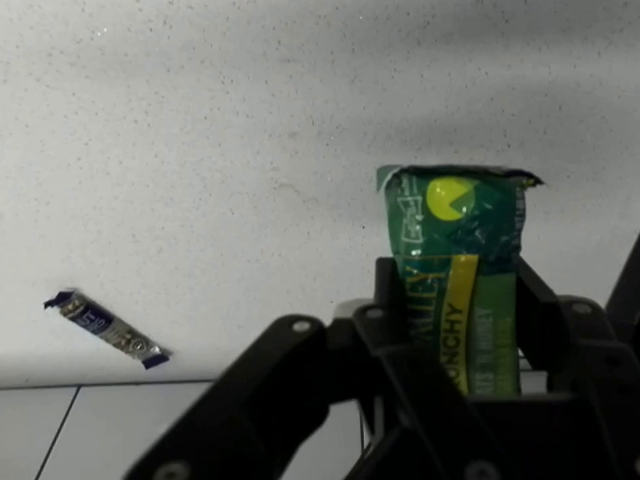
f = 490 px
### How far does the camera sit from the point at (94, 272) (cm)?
59 centimetres.

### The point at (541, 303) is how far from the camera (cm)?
13 centimetres.

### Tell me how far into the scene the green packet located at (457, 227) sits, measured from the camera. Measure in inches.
5 inches.

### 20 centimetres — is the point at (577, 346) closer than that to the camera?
Yes.

